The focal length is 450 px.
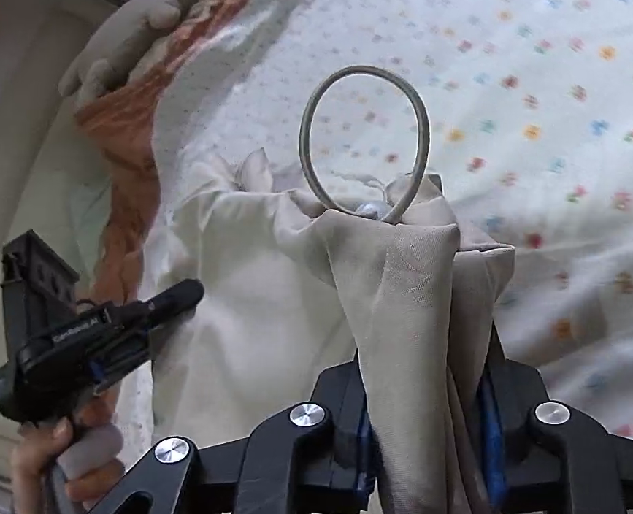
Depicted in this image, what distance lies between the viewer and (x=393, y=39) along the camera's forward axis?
0.291 m

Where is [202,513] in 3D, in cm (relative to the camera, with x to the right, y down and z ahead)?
(-2.3, 4.6, 7.0)

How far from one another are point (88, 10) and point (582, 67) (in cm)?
202.5

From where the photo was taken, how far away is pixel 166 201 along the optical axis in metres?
0.847

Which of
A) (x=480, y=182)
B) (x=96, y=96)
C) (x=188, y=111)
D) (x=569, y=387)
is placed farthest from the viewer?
(x=96, y=96)

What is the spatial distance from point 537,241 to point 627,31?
0.312 ft

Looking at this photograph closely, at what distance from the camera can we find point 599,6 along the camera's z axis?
0.142 metres

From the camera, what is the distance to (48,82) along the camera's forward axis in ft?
4.704

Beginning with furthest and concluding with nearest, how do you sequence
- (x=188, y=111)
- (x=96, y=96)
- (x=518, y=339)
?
(x=96, y=96)
(x=188, y=111)
(x=518, y=339)

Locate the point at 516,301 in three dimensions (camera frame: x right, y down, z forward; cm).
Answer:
(7.0, 1.7, 14.9)

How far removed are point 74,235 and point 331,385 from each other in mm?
1442

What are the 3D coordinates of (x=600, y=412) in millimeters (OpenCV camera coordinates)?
(83, 50, 111)

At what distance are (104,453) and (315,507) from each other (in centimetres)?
24.5

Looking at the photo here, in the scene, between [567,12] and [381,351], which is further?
[567,12]

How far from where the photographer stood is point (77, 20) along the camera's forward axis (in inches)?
60.88

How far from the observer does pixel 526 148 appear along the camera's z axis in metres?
0.163

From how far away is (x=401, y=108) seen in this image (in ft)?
0.830

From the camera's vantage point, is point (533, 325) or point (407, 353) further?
point (533, 325)

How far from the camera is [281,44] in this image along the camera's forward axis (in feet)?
1.717

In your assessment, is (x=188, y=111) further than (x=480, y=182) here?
Yes

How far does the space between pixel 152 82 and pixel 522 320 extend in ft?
3.538

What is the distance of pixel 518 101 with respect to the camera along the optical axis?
0.173m

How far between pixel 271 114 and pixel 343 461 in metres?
0.435
